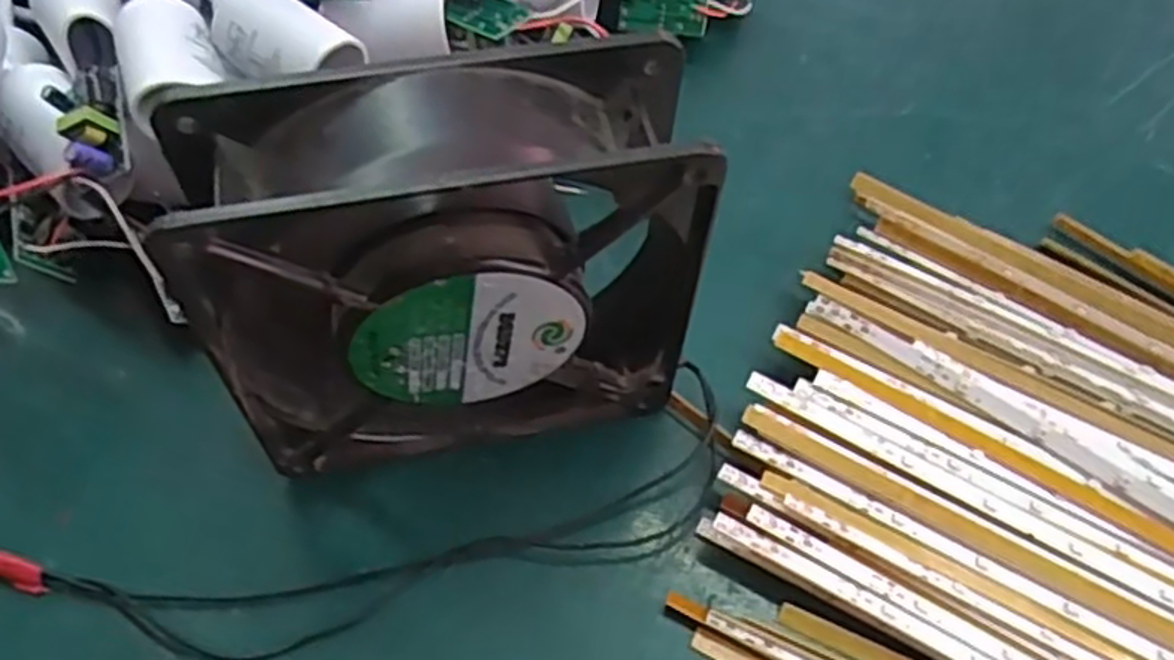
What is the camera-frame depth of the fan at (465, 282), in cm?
24.2
